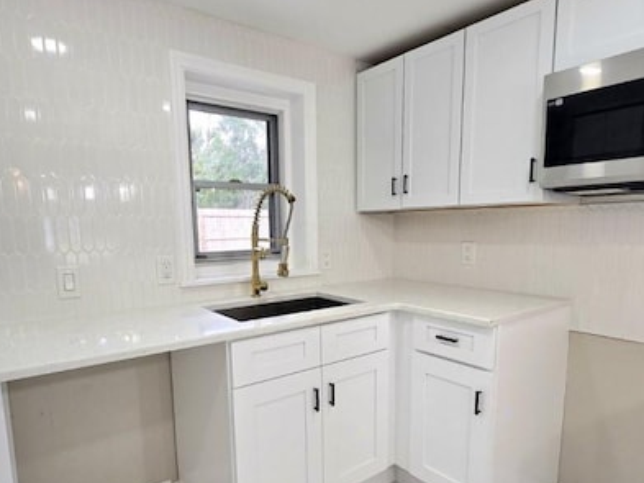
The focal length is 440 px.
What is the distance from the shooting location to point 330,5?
6.75 ft

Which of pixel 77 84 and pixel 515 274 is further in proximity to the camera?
pixel 515 274

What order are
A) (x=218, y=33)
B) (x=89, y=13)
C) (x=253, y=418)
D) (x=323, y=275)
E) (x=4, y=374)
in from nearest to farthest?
(x=4, y=374) < (x=253, y=418) < (x=89, y=13) < (x=218, y=33) < (x=323, y=275)

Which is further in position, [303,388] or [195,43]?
[195,43]

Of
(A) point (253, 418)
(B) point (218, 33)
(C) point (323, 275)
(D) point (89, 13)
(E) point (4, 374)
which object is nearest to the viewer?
(E) point (4, 374)

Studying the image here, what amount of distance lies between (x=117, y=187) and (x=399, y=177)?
139cm

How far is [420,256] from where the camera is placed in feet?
8.87

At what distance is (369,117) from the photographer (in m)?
2.59

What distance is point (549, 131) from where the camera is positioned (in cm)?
175

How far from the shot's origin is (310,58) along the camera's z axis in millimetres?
2478

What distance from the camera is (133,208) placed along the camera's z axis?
188 centimetres

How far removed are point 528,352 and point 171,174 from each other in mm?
1703

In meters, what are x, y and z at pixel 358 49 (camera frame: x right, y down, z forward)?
(0.19, -1.03, 2.55)

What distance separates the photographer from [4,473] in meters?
1.08

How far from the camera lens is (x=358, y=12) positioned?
2123 mm

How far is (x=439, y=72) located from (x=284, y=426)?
5.80ft

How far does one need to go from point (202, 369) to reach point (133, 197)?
792mm

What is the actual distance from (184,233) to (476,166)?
136 cm

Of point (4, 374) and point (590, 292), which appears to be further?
point (590, 292)

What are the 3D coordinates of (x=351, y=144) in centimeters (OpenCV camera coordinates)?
(17, -55, 267)

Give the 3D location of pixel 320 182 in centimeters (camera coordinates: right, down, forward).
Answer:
(-1, -32, 254)

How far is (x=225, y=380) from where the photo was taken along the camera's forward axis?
1.50 m

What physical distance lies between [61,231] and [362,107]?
5.62 feet
